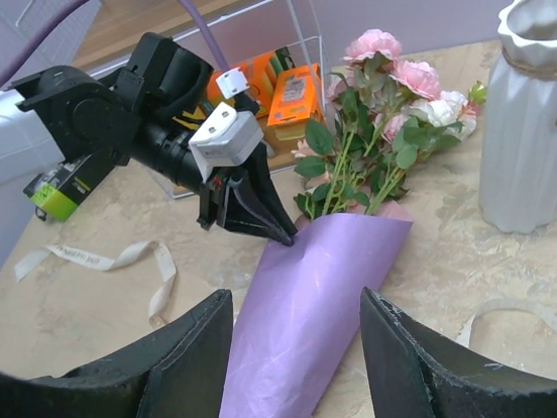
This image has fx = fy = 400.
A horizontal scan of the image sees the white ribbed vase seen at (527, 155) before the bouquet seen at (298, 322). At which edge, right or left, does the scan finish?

Left

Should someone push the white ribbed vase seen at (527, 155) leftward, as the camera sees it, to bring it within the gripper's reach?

Yes

